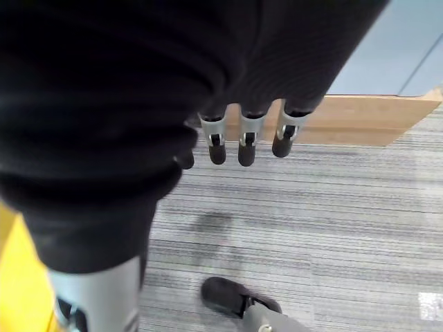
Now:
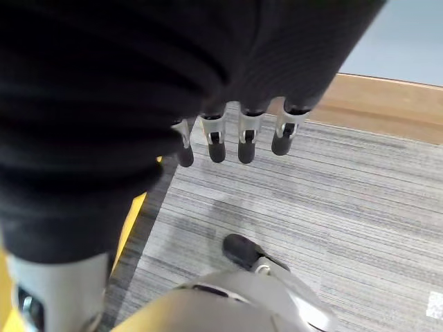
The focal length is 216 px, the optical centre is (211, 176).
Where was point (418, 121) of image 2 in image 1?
[364, 128]
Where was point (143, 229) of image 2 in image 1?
hidden
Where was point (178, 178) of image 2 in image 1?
hidden
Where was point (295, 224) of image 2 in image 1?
[274, 251]
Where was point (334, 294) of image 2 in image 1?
[329, 320]
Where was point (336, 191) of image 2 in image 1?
[306, 208]
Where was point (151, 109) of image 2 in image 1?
on the gripper
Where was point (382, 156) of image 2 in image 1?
[339, 165]
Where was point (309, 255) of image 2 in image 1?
[296, 283]
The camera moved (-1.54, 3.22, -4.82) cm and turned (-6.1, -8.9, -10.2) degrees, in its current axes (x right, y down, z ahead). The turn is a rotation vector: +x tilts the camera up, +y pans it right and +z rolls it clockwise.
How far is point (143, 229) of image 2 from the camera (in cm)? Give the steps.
Match in image 1: hidden, so can't triangulate
Depth by eye ≈ 62.9 cm
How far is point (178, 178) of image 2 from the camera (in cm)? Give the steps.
Match in image 1: hidden, so can't triangulate
Depth by eye ≈ 65.1 cm
